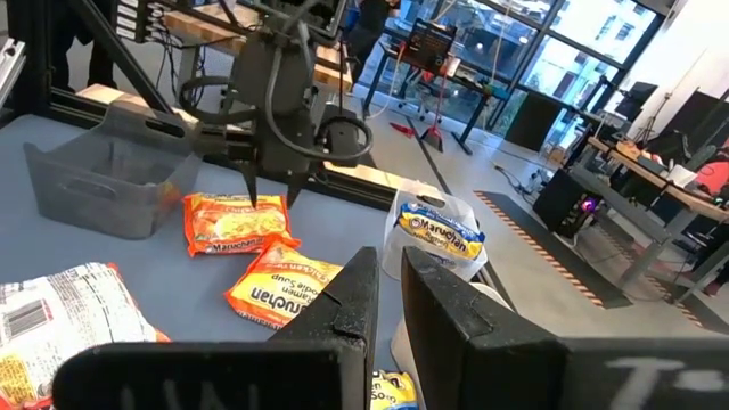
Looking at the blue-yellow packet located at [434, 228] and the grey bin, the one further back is the blue-yellow packet.
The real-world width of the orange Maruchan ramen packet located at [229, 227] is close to 132 millimeters.
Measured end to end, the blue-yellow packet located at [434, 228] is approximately 120 millimeters.
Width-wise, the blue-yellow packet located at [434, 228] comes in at 42 millimeters.
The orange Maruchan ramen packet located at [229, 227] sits 477 millimeters from the camera.
